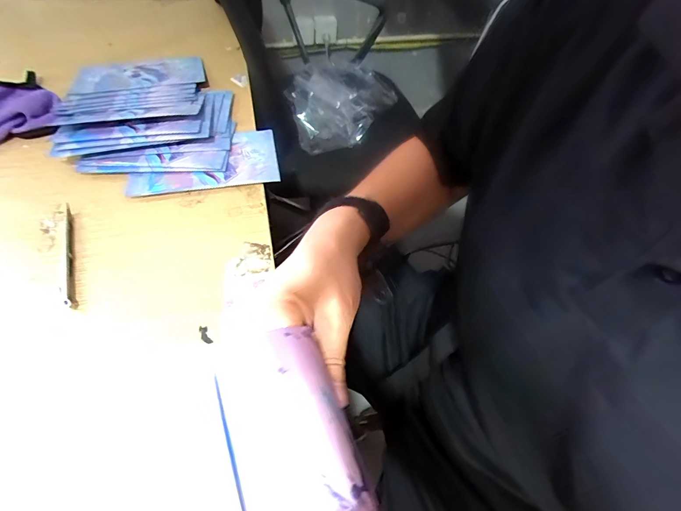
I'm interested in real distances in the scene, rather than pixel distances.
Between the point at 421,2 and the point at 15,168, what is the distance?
148.9cm

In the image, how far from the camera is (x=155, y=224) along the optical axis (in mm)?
439

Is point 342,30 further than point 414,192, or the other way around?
point 342,30

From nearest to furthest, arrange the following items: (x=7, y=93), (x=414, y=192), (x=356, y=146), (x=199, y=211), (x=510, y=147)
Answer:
1. (x=510, y=147)
2. (x=414, y=192)
3. (x=199, y=211)
4. (x=7, y=93)
5. (x=356, y=146)

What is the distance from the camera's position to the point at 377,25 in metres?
1.01

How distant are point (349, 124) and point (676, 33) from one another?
77.1cm

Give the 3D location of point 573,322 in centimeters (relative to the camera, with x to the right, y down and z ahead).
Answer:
(16.1, 4.6, 24.3)

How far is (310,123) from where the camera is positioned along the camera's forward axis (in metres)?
0.83

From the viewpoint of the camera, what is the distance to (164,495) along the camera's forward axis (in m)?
0.36

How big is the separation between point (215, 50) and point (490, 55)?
829 millimetres

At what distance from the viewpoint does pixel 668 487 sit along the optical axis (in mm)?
215

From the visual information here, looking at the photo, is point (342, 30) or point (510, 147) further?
point (342, 30)

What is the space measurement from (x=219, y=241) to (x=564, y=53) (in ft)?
1.23

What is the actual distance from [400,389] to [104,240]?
0.43 meters

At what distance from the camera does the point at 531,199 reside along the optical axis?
267 millimetres

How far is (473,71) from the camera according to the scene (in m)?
0.32

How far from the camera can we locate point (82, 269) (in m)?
0.40

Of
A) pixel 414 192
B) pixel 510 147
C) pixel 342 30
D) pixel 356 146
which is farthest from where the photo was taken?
pixel 342 30

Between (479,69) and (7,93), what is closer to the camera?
(479,69)

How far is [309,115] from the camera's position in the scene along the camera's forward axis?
807 mm

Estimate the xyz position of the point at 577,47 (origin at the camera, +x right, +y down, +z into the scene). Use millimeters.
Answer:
(149, -131, 220)

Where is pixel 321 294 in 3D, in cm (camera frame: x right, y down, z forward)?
(-1.3, 2.7, 23.8)

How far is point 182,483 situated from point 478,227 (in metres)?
0.41
